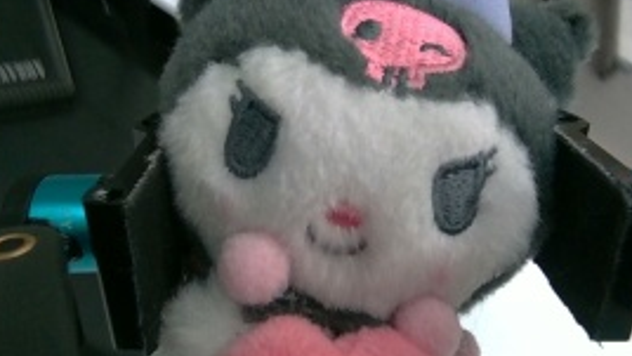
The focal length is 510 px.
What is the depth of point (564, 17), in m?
0.11
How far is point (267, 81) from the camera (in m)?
0.08
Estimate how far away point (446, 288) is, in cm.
7.8
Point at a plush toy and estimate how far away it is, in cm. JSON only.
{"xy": [359, 104], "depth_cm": 7.6}
